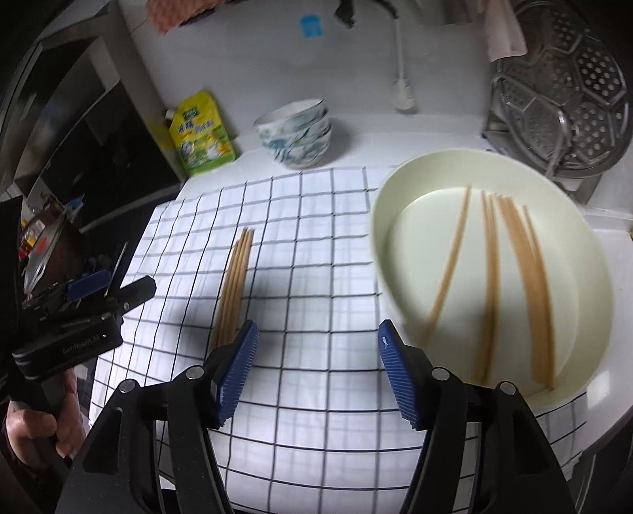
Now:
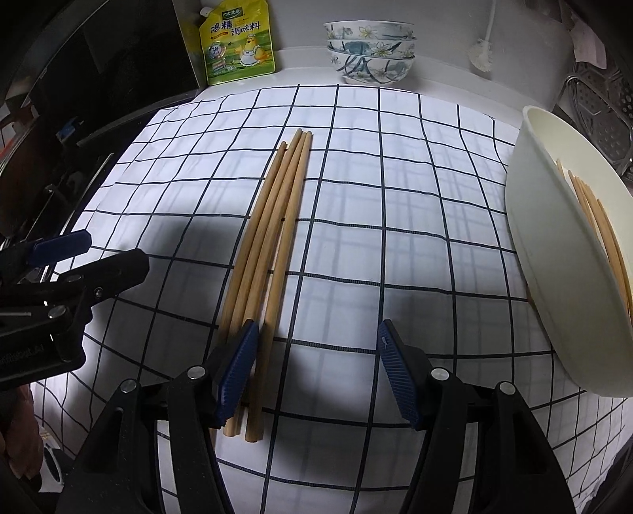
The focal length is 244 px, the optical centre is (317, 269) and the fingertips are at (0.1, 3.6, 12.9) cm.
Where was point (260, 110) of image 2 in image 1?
[222, 211]
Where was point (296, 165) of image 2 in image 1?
[242, 259]
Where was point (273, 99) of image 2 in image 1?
[230, 199]
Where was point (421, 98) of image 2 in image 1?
[334, 172]
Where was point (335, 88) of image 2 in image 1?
[270, 181]
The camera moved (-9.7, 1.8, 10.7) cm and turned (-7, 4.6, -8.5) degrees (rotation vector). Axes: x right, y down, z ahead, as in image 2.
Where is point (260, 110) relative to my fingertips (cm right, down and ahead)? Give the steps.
Match in image 1: (222, 211)
Lens distortion: significant, but it mostly cancels in the depth
Corrected for the turn = (222, 211) rotated by (7, -4.6, 8.5) degrees = (207, 160)
Disparity in x = 207 - 260 = -53 px
Pixels from centre = 207 - 317 = -110 px
Depth = (focal length * move right - pixels from centre * move ahead) / disparity = (244 * (-9.7) - (-110) * 10.7) / (-53) = (-2366.8 - (-1177)) / (-53) = -1189.8 / (-53) = 22.4 cm
Right of the camera ≈ -6.4 cm
Down from the camera ≈ -17.6 cm
From the fingertips = (right, down, depth) - fingertips = (-6.4, -17.6, 22.4) - (0.1, 3.6, 12.9) = (-6.5, -21.2, 9.5) cm
Between the fingers? no
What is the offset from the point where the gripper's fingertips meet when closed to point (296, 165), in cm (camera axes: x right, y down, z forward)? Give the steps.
Match in image 1: (242, 259)
Lens distortion: small
Corrected for the turn = (242, 259) rotated by (7, -4.6, 8.5) degrees = (223, 215)
Disparity in x = 223 - 296 = -73 px
Pixels from centre = 223 - 317 = -94 px
Depth = (focal length * move right - pixels from centre * move ahead) / disparity = (244 * (-9.7) - (-94) * 10.7) / (-73) = (-2366.8 - (-1005.8)) / (-73) = -1361 / (-73) = 18.6 cm
Right of the camera ≈ -1.7 cm
Down from the camera ≈ -8.5 cm
From the fingertips = (right, down, depth) - fingertips = (-1.7, -8.5, 18.6) - (0.1, 3.6, 12.9) = (-1.8, -12.1, 5.7) cm
Between the fingers? no
